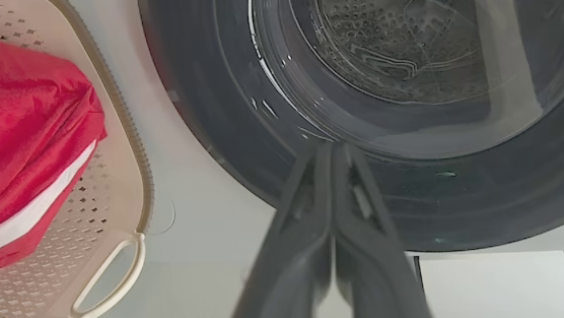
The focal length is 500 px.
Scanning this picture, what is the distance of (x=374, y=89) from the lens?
498 mm

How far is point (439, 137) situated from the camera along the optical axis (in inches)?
18.83

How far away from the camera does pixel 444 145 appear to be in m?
0.47

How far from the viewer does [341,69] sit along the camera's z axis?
1.624ft

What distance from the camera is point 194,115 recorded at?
473mm
